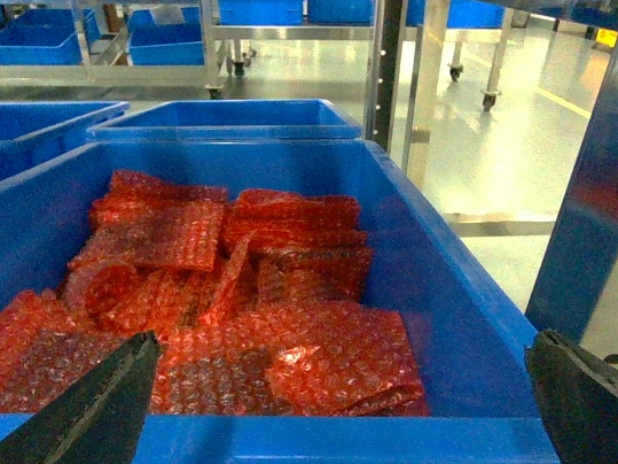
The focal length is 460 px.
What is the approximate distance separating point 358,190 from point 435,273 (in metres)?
0.300

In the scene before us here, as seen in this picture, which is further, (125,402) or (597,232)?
(597,232)

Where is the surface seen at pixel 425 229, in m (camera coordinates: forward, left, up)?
(0.291, -0.073, 0.002)

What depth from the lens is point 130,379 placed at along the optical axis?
8.3cm

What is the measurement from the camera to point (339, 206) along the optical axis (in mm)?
488

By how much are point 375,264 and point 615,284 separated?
23.2 cm

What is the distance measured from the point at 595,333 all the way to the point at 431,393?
0.091 meters

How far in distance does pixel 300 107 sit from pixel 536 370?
3.144ft

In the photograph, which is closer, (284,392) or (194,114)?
(284,392)

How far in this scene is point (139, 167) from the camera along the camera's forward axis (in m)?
0.557

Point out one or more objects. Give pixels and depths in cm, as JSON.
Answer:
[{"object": "steel post", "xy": [610, 186], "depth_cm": 22.1}]

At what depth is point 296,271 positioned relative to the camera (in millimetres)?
450

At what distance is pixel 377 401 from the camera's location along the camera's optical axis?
0.248 meters

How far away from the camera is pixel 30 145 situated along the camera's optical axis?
592 millimetres

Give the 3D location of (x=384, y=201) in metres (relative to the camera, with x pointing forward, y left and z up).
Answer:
(0.410, -0.066, 0.027)

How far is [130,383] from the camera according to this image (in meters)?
0.084

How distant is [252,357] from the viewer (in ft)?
0.908

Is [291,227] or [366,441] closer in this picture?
[366,441]
